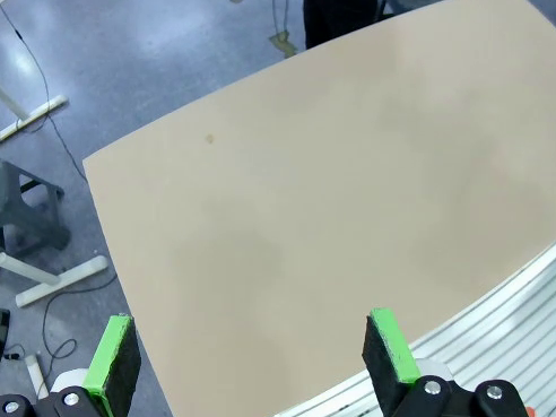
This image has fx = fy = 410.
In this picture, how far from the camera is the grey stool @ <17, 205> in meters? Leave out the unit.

1.41

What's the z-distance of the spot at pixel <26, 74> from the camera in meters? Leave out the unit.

2.16

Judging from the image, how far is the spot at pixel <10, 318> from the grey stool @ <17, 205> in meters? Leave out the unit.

0.61

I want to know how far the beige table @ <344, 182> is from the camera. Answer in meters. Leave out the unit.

0.72

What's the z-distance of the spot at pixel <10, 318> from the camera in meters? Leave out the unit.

1.60

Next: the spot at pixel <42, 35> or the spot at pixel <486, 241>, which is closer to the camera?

spot at pixel <486, 241>

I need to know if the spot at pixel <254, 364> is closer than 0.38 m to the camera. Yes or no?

No

